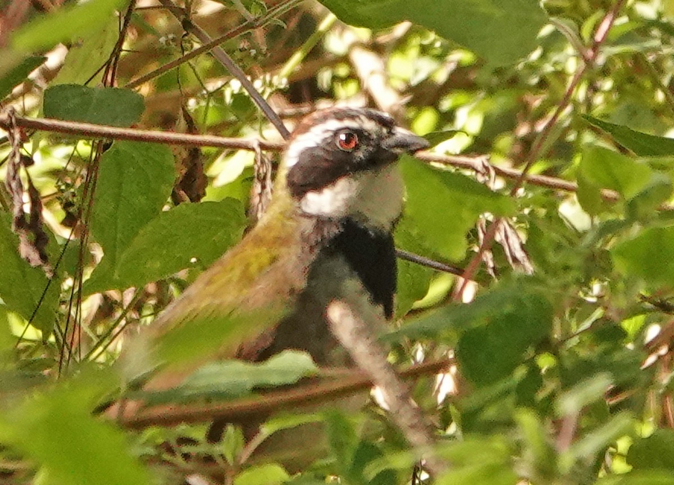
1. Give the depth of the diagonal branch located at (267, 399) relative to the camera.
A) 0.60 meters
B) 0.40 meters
B)
